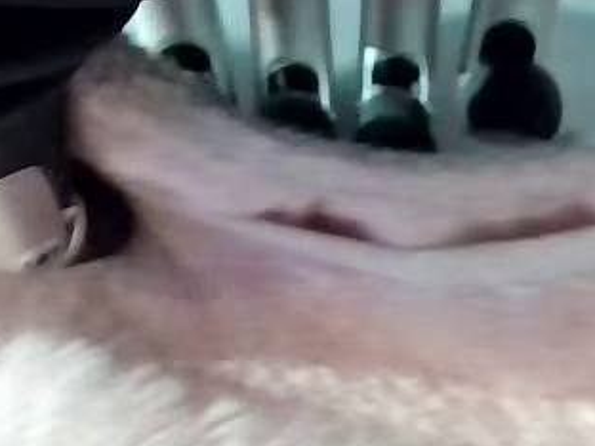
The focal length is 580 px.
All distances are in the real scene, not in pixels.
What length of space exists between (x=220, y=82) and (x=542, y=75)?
62 millimetres

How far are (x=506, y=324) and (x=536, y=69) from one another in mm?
49

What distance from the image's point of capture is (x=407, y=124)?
0.351 ft

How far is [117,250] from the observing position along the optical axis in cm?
11.4

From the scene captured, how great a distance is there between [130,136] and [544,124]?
0.074 meters

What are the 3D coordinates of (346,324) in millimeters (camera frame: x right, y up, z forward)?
(9, -18, 106)

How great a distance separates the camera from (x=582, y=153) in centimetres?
10.3

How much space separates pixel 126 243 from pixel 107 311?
1.3cm

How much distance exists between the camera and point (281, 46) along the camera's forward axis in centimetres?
10.7

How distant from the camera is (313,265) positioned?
0.107m

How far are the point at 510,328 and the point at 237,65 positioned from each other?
0.075 metres

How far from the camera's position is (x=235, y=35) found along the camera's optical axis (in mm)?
121

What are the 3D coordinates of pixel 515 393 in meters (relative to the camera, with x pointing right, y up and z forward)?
(0.042, -0.033, 0.110)

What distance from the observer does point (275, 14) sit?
0.104 metres

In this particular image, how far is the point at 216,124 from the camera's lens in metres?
0.101

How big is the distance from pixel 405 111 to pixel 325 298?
0.038m

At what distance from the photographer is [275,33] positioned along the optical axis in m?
0.106

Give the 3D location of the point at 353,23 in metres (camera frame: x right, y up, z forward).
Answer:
(0.012, 0.045, 0.126)
